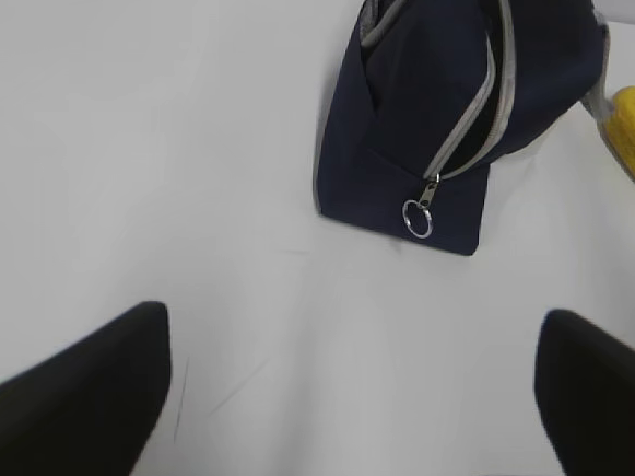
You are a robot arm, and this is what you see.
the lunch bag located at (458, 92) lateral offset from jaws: right 6.3 cm
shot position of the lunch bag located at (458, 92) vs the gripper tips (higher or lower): higher
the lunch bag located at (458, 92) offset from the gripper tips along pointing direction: 23.2 cm
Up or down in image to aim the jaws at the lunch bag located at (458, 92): up
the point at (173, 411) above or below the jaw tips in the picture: below
